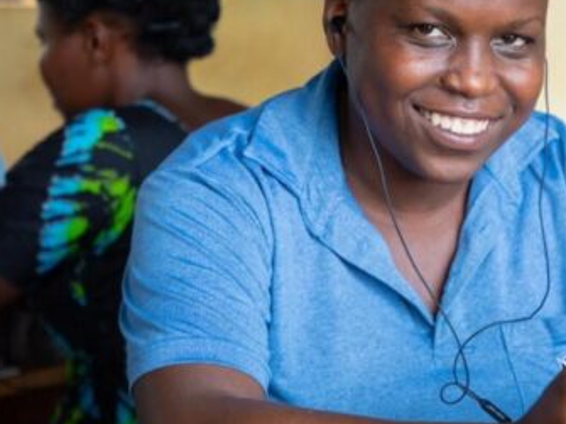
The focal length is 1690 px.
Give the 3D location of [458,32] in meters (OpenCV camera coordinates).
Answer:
(0.17, -0.18, 1.65)

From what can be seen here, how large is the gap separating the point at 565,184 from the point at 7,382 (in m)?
1.40

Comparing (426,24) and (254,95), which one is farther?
(254,95)

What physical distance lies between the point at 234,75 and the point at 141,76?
4921mm

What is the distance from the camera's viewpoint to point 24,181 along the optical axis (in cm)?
242

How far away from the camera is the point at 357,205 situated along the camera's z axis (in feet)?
5.78

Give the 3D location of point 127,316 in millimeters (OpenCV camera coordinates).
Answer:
(-150, 101, 1664)

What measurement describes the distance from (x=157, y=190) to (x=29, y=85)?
5606 mm

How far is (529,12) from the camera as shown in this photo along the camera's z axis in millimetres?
1656

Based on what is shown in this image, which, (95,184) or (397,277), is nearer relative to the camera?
(397,277)

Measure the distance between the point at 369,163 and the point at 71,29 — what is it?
1.04 metres

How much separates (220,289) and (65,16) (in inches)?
46.2

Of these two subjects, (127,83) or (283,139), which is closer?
(283,139)

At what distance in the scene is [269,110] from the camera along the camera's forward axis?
178 centimetres

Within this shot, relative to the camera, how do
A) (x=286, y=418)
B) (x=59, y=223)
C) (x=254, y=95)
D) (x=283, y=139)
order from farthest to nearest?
(x=254, y=95) > (x=59, y=223) > (x=283, y=139) > (x=286, y=418)

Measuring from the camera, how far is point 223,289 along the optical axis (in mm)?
1626

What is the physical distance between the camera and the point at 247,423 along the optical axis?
1.49 metres

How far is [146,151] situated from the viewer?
2.45 meters

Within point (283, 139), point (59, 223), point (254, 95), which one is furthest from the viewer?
point (254, 95)

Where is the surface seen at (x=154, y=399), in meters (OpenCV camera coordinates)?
(-0.12, 0.17, 1.58)

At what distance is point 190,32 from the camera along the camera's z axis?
2.69 metres

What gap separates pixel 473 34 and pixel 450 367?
0.34 m

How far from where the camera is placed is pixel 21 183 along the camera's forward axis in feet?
7.94
